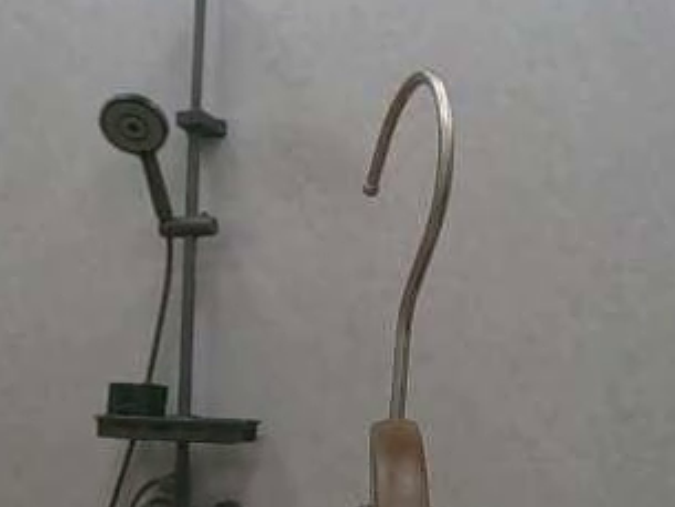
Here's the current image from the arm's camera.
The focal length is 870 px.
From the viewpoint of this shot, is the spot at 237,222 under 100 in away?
Yes
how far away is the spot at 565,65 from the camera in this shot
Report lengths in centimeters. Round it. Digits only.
146
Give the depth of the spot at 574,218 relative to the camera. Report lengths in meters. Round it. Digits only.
1.42
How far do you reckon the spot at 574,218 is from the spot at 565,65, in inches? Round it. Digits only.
10
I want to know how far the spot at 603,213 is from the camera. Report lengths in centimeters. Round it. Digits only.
140
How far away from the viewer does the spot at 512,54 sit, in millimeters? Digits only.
1486
